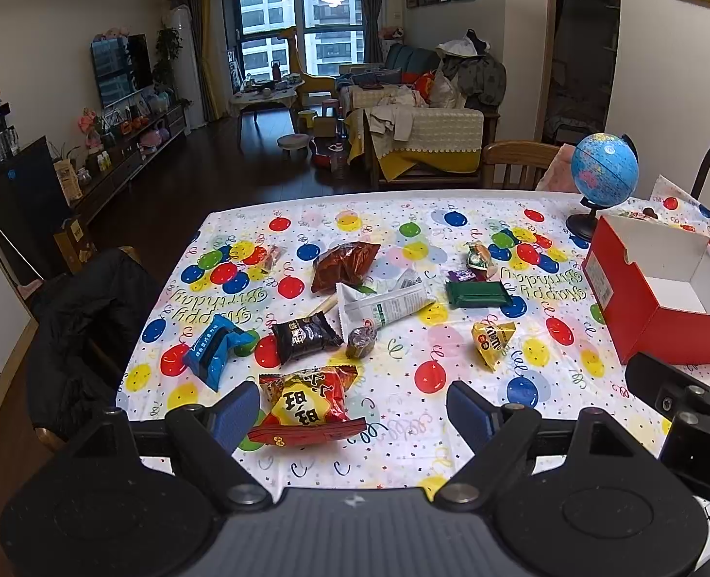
The spot at pixel (182, 216) lies at roughly 2.23m from the camera.
Taking the spot at pixel (334, 275) as the reference, the spot at pixel (383, 149) is farther away by 1.54m.
When the spot at pixel (222, 178) and the spot at pixel (206, 377) are compared by distance to the camera, the closer is the spot at pixel (206, 377).
